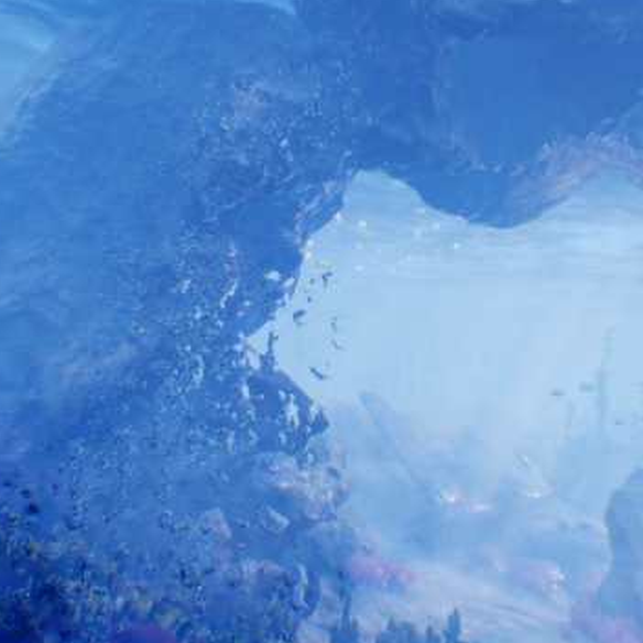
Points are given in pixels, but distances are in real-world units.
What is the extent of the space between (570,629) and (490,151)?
36.6ft

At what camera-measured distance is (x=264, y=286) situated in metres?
15.5

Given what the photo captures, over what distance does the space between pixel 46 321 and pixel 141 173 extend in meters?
4.07

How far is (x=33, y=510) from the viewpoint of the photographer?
11.8m

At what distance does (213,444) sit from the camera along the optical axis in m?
13.6

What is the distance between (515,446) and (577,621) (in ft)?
47.7

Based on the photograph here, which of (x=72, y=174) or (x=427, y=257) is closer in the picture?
(x=72, y=174)

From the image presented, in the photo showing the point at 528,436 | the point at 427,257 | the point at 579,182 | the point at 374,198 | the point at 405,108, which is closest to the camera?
the point at 405,108

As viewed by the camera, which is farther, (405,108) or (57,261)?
(57,261)

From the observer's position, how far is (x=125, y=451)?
12.8 metres

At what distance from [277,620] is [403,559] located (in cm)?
953

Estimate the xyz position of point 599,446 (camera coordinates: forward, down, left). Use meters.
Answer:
(31.71, 6.29, -14.58)

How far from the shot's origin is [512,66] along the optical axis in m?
11.7

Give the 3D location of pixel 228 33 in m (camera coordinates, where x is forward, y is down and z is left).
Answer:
(12.51, -6.51, 2.11)

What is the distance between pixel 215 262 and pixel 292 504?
537cm

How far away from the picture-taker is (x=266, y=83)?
1211 centimetres

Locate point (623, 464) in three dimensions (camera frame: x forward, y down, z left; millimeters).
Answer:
(31607, 7192, -15710)

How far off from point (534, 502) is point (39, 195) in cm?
2145

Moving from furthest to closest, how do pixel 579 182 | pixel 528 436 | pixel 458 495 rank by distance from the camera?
pixel 528 436
pixel 458 495
pixel 579 182

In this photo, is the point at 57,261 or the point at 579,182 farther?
the point at 579,182

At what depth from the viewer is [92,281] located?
13.7 m

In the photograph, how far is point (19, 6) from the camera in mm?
13735

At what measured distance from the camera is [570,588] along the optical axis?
19308 millimetres
